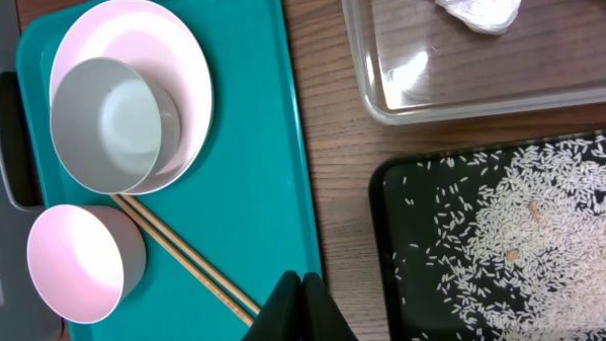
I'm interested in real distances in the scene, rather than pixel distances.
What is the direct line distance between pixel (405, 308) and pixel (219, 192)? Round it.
20 cm.
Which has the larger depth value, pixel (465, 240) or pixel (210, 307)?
Pixel (210, 307).
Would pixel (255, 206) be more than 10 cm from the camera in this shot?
Yes.
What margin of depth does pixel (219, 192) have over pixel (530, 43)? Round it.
7 cm.
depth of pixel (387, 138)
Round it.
28 cm.
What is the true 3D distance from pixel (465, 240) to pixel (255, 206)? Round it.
19 cm.
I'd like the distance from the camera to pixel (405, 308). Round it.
29 cm.
